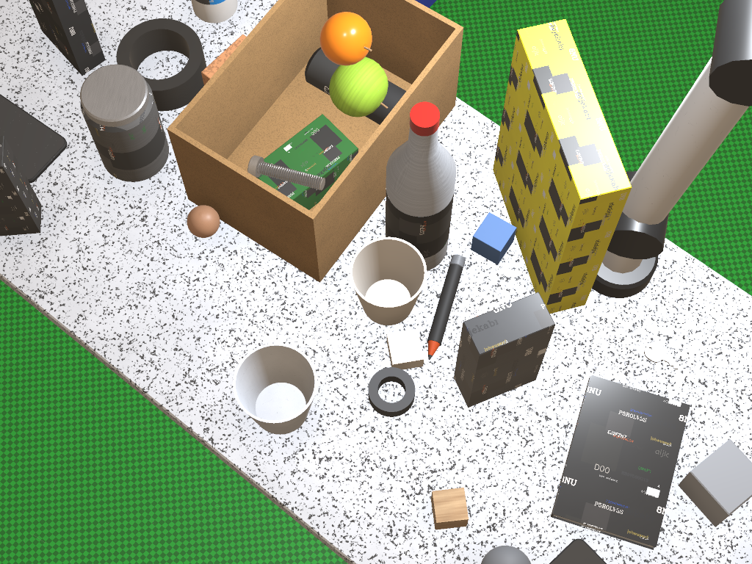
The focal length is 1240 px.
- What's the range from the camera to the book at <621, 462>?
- The book at <621, 462> sits 138 cm from the camera.
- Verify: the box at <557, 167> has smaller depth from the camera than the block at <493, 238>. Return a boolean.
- true
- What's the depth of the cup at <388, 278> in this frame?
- The distance from the camera to the cup at <388, 278> is 148 cm.
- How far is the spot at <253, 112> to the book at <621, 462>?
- The book at <621, 462> lies at a distance from the spot at <253, 112> of about 62 cm.
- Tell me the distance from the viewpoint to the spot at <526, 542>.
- Looking through the camera, the spot at <526, 542> is about 136 cm away.
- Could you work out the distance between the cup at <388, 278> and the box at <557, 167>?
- The straight-line distance between the cup at <388, 278> and the box at <557, 167> is 31 cm.
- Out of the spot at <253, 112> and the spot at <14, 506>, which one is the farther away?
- For the spot at <253, 112> versus the spot at <14, 506>, the deeper object is the spot at <14, 506>.
